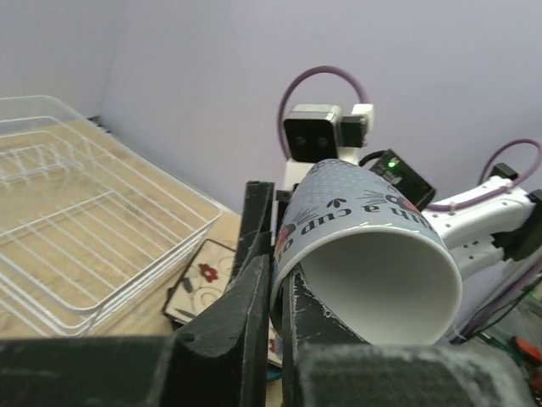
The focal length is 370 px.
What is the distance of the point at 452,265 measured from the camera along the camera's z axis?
0.12 metres

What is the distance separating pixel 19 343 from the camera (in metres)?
0.04

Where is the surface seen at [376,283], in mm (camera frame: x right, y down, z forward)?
(46, 35, 156)

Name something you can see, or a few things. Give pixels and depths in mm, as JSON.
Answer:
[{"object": "floral plate", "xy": [205, 284], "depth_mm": 592}, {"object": "grey-blue mug", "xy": [365, 255], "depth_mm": 161}]

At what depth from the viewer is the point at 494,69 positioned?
2.057ft

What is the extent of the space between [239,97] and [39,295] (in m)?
0.54

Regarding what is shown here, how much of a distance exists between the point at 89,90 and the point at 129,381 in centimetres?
99.9

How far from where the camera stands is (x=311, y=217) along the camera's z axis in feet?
0.42

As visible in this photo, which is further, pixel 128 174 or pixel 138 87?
pixel 138 87

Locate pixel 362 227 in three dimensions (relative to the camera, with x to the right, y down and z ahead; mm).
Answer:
(28, 7, 112)

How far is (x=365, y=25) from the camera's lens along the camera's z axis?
2.238 ft

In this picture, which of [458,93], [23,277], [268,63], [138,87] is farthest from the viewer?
[138,87]

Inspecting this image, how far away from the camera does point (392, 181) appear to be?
325 mm

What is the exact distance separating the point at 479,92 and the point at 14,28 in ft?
2.75

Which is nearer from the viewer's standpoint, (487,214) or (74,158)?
(487,214)

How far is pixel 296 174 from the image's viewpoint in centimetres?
29.6

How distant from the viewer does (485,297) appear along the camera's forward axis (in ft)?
2.47

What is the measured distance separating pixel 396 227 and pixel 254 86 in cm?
74.3
